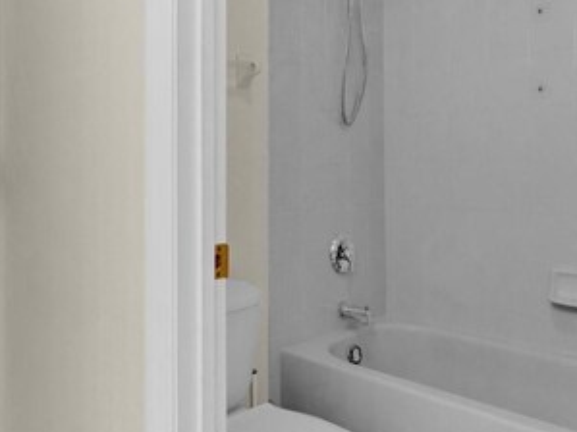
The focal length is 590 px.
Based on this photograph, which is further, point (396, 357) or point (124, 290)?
point (396, 357)

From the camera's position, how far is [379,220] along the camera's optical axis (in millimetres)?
2717

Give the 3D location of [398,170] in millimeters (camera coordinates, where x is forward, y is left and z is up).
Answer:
(2724, -468, 209)

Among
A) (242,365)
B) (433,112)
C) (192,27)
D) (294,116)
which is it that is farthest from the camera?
(433,112)

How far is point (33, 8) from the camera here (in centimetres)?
110

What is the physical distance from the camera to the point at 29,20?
1.11m

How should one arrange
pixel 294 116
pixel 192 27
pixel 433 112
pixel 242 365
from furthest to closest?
pixel 433 112 > pixel 294 116 > pixel 242 365 > pixel 192 27

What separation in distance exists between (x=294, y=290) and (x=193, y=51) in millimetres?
1537

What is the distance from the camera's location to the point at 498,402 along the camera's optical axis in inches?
97.2

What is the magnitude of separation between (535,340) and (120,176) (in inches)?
79.0

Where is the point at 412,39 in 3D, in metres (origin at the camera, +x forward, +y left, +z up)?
(2.64, -0.52, 0.77)

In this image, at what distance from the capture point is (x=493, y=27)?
2450 millimetres

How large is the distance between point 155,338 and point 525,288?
6.39 feet

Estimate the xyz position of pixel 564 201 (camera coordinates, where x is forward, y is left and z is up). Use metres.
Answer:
(2.36, -0.98, 0.06)

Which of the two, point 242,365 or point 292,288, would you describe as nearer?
point 242,365

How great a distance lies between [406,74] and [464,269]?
0.86 meters

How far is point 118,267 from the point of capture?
0.91 meters

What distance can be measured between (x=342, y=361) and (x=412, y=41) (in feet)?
4.63

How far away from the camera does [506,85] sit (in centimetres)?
244

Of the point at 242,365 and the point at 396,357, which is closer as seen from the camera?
the point at 242,365

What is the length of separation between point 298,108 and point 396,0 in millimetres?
825

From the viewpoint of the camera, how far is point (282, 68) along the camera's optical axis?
7.05 ft

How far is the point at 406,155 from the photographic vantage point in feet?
8.86
